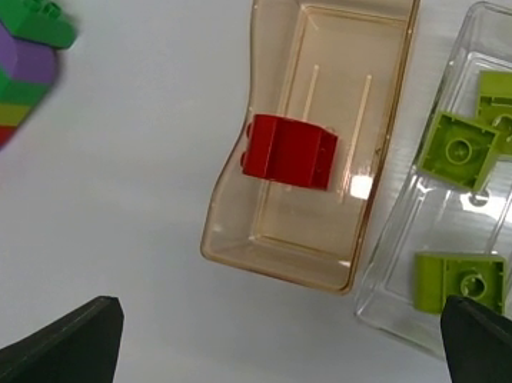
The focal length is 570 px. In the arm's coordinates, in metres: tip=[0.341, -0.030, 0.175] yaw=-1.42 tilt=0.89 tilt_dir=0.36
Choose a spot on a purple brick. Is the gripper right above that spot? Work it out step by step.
Purple brick: pixel (27, 62)
Spot straight below the gripper: (363, 268)
Offset right in the image ≈ -0.200 m
Offset up in the image ≈ 0.128 m
Image right, in the arm's axes = (cos(yaw), sin(yaw)) = (cos(-1.42), sin(-1.42)) = (0.150, -0.989)
Image up, in the arm's axes = (-sin(yaw), cos(yaw)) = (0.989, 0.150)
Move = offset right × image right + offset up × image up = -0.200 × (0.150, -0.989) + 0.128 × (0.989, 0.150) = (0.097, 0.217) m
Goal = tip + move = (0.341, -0.030) + (0.097, 0.217) = (0.438, 0.187) m
Length of the move = √(0.097² + 0.217²) = 0.238 m
Lined up (within 0.02 m)? 0.238 ≥ 0.02, so no
